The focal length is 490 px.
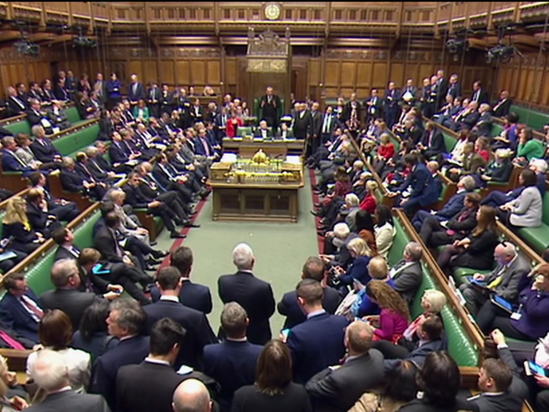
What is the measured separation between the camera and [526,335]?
3572 mm

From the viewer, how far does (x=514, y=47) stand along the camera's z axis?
8.95m

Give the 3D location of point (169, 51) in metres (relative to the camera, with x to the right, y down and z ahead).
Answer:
(-3.27, -4.82, 15.30)

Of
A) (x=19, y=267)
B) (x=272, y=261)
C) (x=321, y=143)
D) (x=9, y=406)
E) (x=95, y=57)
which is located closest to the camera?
(x=9, y=406)

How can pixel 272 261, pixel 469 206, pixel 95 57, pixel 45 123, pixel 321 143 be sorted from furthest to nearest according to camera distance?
1. pixel 95 57
2. pixel 321 143
3. pixel 45 123
4. pixel 272 261
5. pixel 469 206

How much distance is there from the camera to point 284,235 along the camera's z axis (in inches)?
290

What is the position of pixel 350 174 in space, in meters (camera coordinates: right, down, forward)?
(1.30, -0.54, 8.38)

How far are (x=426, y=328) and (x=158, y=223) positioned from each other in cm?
515

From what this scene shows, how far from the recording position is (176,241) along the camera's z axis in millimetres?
7137

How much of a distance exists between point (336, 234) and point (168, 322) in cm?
304

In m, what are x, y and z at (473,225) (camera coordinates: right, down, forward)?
(2.12, 0.21, 5.24)

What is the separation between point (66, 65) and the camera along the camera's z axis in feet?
47.1

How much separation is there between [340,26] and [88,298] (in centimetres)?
1281

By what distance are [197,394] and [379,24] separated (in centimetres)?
1397

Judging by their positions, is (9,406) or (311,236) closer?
(9,406)

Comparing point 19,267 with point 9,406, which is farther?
point 19,267

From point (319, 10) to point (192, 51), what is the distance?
13.3 ft

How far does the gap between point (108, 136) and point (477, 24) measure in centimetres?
831

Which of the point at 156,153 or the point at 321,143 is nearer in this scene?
the point at 156,153

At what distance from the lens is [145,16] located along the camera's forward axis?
47.5 ft

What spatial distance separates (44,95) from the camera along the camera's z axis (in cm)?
1157

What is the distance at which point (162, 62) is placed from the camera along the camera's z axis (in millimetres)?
15391

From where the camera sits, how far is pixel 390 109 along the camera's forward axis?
1320cm
